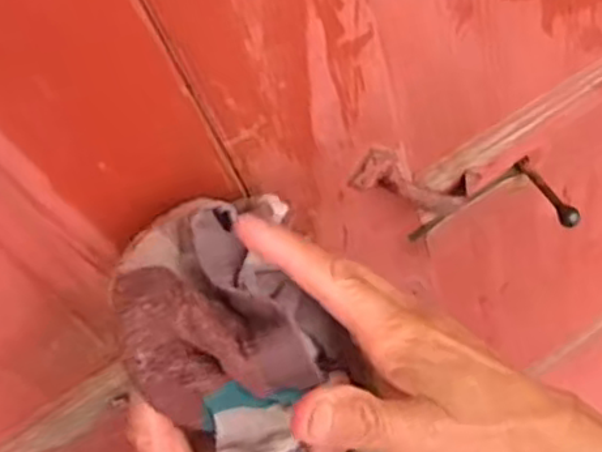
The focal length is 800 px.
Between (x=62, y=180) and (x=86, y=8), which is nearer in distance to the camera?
(x=86, y=8)

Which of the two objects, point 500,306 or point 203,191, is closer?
point 203,191

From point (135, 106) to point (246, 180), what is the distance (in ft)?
0.281

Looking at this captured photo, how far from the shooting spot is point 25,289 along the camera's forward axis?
1.520 ft

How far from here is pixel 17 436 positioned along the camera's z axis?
0.531 metres

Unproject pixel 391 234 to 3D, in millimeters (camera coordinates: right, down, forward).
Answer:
(70, 6, 601)

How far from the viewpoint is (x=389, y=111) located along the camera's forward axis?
0.500 meters

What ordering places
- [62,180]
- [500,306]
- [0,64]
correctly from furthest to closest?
[500,306], [62,180], [0,64]

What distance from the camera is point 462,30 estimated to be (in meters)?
0.499

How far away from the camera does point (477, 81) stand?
1.775ft

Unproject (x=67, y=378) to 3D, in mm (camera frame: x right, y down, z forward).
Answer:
(-129, 91, 529)

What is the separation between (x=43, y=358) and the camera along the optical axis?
51.1 cm

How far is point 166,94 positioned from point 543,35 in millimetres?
268

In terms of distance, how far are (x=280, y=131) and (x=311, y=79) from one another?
0.035m

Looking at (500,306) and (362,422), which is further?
(500,306)

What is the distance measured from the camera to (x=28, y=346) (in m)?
0.495

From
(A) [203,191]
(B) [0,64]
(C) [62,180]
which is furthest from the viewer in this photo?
(A) [203,191]

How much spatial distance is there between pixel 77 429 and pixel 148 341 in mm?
216

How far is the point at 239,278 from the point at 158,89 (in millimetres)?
101

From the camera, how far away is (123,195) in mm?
442

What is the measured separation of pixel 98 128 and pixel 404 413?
0.197 metres

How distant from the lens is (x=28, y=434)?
1.749 ft

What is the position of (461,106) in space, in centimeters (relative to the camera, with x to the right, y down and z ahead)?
(11.3, -8.3, 54.9)
